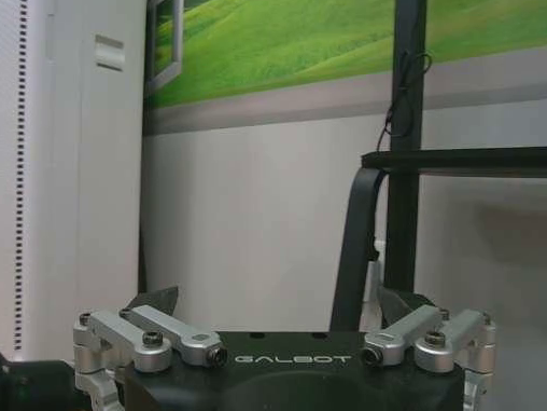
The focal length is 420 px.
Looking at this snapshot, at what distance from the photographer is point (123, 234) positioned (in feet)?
3.422

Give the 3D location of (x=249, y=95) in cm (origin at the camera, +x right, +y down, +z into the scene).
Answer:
(-6.4, -28.4, 108.4)

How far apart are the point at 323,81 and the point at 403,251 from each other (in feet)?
1.430

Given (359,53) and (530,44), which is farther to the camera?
(359,53)

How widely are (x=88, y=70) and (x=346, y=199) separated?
0.649m

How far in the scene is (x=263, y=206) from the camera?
106.5 centimetres

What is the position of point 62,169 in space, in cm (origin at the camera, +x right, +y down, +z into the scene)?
(-46.5, -7.8, 90.7)

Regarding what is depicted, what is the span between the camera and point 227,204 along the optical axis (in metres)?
1.145

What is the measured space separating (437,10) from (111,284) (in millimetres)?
929

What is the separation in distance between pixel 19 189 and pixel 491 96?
93.2 cm

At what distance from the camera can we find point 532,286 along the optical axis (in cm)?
69.9

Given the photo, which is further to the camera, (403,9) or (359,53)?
(359,53)

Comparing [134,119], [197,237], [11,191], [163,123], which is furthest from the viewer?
[163,123]

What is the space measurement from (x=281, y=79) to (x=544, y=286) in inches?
26.98

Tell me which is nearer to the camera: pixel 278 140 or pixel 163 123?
pixel 278 140

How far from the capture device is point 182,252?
4.184ft

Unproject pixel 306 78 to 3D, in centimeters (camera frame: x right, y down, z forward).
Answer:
(7.4, -29.4, 97.1)

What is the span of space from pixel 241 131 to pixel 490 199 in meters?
0.616

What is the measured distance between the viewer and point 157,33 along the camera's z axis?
1.333m

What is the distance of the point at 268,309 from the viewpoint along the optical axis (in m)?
1.064

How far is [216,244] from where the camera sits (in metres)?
1.178

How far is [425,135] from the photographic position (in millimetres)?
804

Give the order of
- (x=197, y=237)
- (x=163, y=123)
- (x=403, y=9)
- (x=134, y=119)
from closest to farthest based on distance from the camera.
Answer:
(x=403, y=9)
(x=134, y=119)
(x=197, y=237)
(x=163, y=123)
